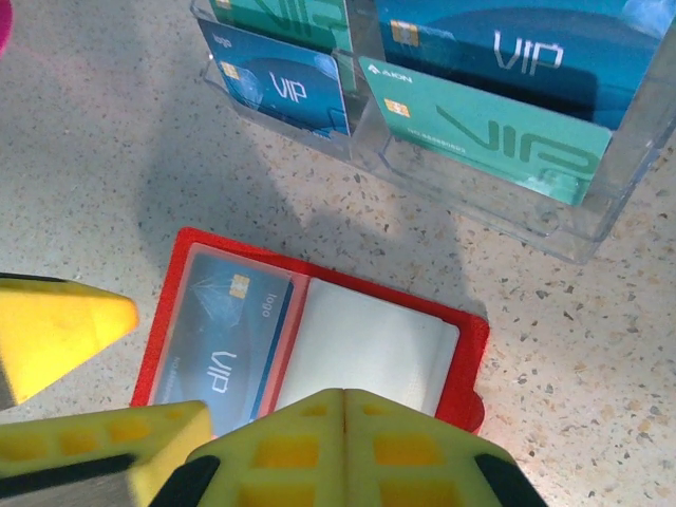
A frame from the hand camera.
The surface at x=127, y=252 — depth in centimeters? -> 27.3 centimetres
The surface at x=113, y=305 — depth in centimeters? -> 19.7 centimetres
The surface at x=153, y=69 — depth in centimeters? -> 28.2 centimetres
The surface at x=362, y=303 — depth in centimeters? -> 19.1 centimetres
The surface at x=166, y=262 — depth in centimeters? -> 25.5 centimetres
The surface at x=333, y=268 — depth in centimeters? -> 20.4 centimetres
